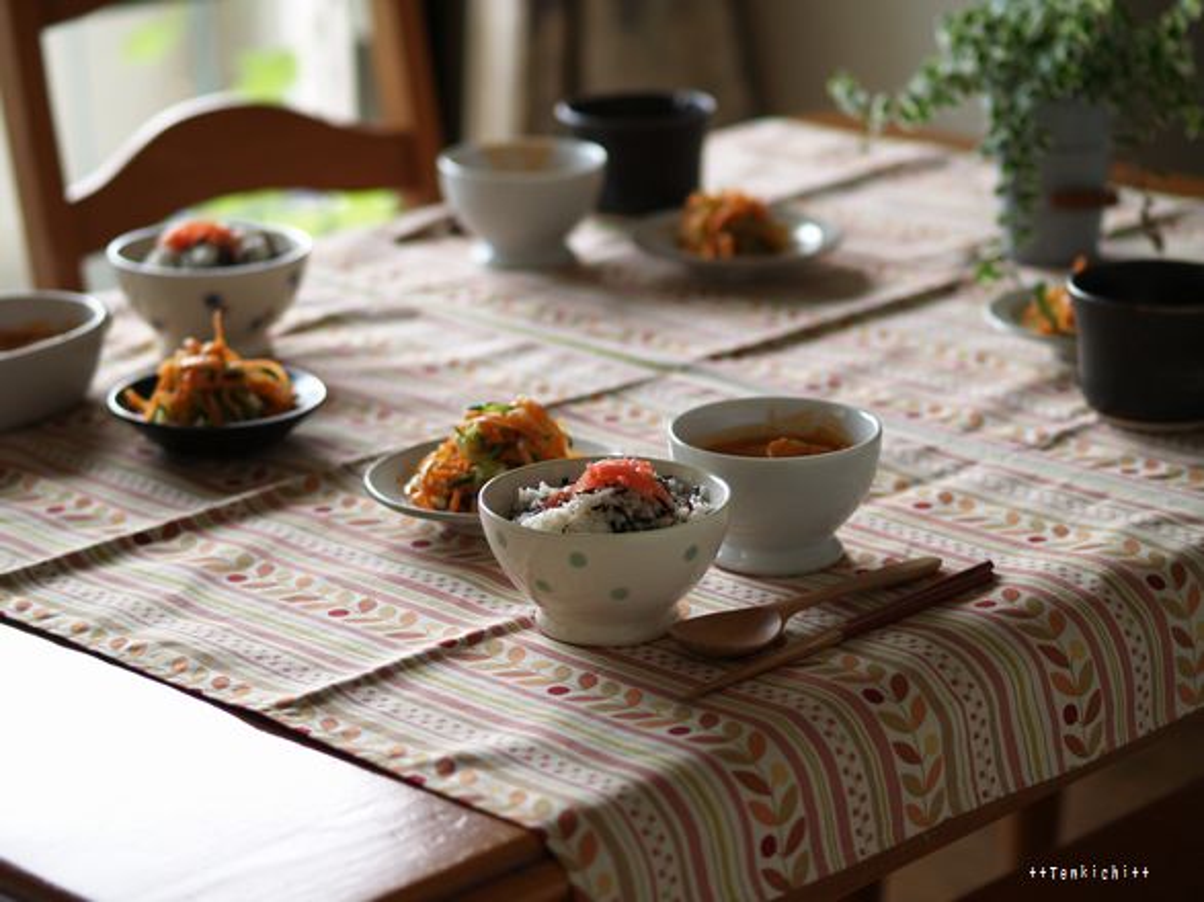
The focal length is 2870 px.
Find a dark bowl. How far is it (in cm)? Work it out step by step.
Pixel: (226, 433)
Edge pixels: (113, 415), (320, 404)
Apparent size = √((320 − 113)² + (415 − 404)²) = 207 px
True size ≈ 12.0 cm
Distance = focal length × true size ÷ apparent size = 2870 × 12.0 ÷ 207 = 166.4 cm
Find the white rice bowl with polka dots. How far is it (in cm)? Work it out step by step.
Pixel: (602, 554)
Edge pixels: (489, 544), (716, 552)
Apparent size = √((716 − 489)² + (552 − 544)²) = 227 px
True size ≈ 11.0 cm
Distance = focal length × true size ÷ apparent size = 2870 × 11.0 ÷ 227 = 139.1 cm
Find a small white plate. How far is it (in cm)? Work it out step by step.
Pixel: (409, 462)
Edge pixels: (368, 490), (614, 452)
Apparent size = √((614 − 368)² + (490 − 452)²) = 249 px
True size ≈ 13.9 cm
Distance = focal length × true size ÷ apparent size = 2870 × 13.9 ÷ 249 = 160.2 cm
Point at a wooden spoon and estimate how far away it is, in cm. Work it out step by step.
Pixel: (778, 611)
Edge pixels: (684, 644), (940, 560)
Apparent size = √((940 − 684)² + (644 − 560)²) = 269 px
True size ≈ 13.1 cm
Distance = focal length × true size ÷ apparent size = 2870 × 13.1 ÷ 269 = 139.8 cm
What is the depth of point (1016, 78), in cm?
193.8
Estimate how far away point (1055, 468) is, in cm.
162.9
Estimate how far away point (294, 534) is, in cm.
156.4
